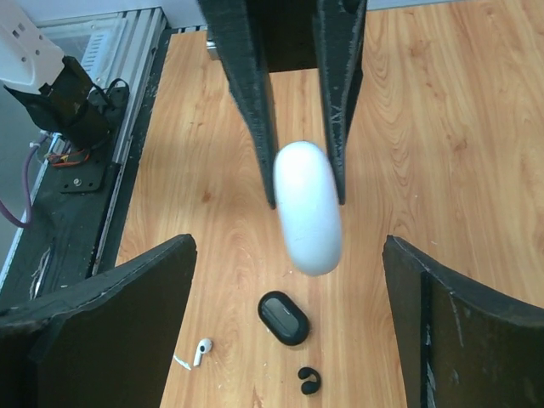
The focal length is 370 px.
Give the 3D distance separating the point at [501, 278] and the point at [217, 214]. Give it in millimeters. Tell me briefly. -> Taking depth into account, the point at [501, 278] and the point at [217, 214] are 356mm apart.
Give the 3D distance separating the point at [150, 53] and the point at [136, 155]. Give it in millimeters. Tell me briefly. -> Taking depth into account, the point at [150, 53] and the point at [136, 155] are 233mm apart.
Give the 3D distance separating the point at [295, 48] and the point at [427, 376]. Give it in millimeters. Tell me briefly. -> Taking depth into account, the point at [295, 48] and the point at [427, 376] are 152mm apart.
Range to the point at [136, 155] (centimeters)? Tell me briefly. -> Relative to the camera, the point at [136, 155] sits at a depth of 57.9cm.
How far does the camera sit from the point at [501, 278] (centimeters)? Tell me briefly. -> The point at [501, 278] sits 38.7cm from the camera.
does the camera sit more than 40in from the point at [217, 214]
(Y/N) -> N
